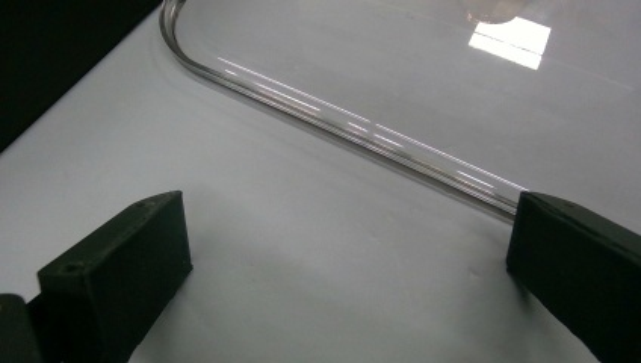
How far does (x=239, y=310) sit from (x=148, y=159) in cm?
8.4

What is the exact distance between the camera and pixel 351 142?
0.15m

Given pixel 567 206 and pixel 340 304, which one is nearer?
pixel 567 206

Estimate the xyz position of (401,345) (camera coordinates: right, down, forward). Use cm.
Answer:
(3.0, 6.2, 12.2)

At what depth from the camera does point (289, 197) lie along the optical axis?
0.479 feet

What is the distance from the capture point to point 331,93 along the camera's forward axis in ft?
0.55

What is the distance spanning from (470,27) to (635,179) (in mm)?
107

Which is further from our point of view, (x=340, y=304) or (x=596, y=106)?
(x=596, y=106)

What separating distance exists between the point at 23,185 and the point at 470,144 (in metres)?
0.21

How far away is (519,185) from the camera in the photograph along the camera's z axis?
0.14 metres

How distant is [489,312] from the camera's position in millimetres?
126

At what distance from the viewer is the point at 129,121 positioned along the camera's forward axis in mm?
165

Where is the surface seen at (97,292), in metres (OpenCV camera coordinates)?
(-0.045, 0.022, 0.066)

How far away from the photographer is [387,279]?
0.13 m

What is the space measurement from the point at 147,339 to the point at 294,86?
125 millimetres

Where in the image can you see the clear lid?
[393,77]

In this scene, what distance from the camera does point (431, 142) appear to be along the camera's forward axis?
15.3 centimetres

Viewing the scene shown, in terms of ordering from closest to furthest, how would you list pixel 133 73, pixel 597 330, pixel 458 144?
pixel 597 330 → pixel 458 144 → pixel 133 73
